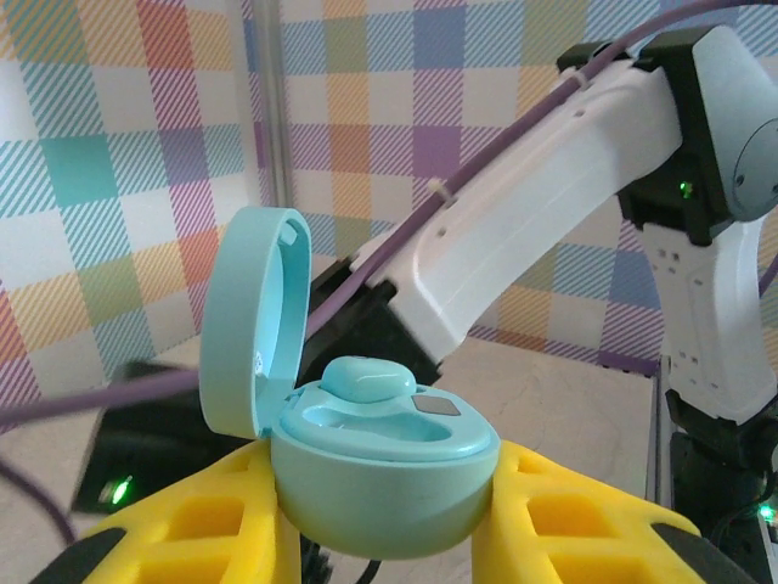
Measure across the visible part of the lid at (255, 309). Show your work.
True span ≈ 3.6 cm
Edges: (240, 436), (268, 208)
Apparent span = √((268 − 240)² + (436 − 208)²) = 230 px
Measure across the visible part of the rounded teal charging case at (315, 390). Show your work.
True span ≈ 5.2 cm
Edges: (212, 275), (454, 544)
Apparent span = √((454 − 212)² + (544 − 275)²) = 362 px
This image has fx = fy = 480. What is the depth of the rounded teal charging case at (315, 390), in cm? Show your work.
Distance = focal length × true span / apparent span = 480 × 5.2 / 362 = 6.9 cm
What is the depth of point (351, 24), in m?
0.814
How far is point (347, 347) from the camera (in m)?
0.211
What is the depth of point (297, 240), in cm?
9.4
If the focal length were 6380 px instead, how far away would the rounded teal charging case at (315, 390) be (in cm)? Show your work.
Distance = focal length × true span / apparent span = 6380 × 5.2 / 362 = 91.6 cm
